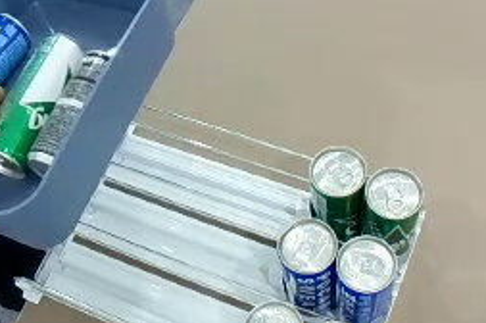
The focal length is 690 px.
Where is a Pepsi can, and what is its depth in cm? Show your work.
Position in the image: (365, 260)
Endpoints: (339, 285), (392, 285)
Span in the image = 392 − 339 = 53 px
True span ≈ 4.5 cm
Depth = focal length × true span / span in the image = 690 × 4.5 / 53 = 58.6 cm
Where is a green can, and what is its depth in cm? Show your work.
Position in the image: (335, 173)
Endpoints: (312, 194), (364, 194)
Span in the image = 364 − 312 = 52 px
True span ≈ 4.6 cm
Depth = focal length × true span / span in the image = 690 × 4.6 / 52 = 61.0 cm
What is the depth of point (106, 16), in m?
0.670
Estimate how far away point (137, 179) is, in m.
0.797
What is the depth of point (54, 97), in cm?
59.3
